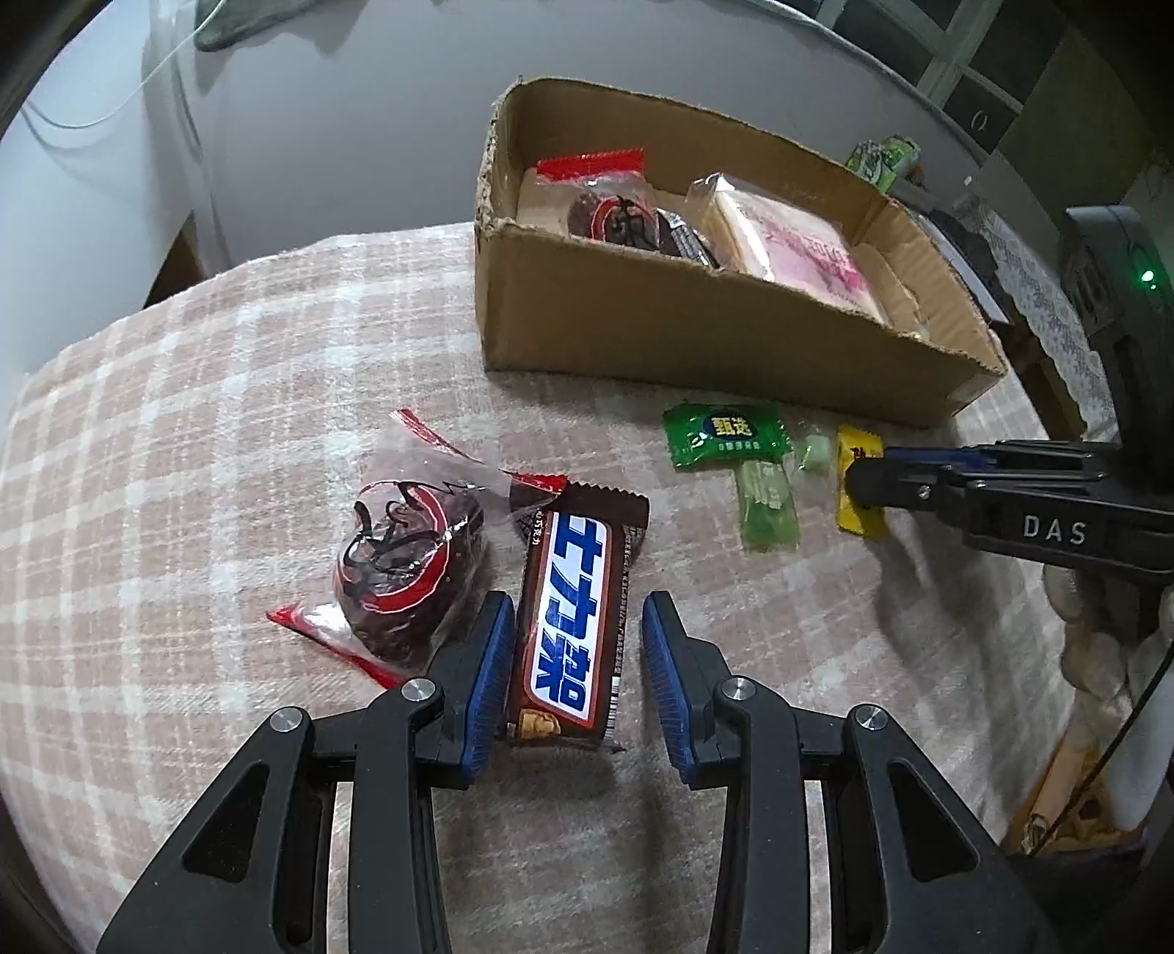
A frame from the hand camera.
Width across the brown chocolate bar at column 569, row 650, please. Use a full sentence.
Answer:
The physical width of the brown chocolate bar at column 569, row 650 comes out to 27 mm.
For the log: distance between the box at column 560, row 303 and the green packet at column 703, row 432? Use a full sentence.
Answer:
Taking depth into account, the box at column 560, row 303 and the green packet at column 703, row 432 are 67 mm apart.
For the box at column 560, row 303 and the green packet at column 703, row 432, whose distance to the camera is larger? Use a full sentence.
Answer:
Comparing the box at column 560, row 303 with the green packet at column 703, row 432, the object at greater depth is the green packet.
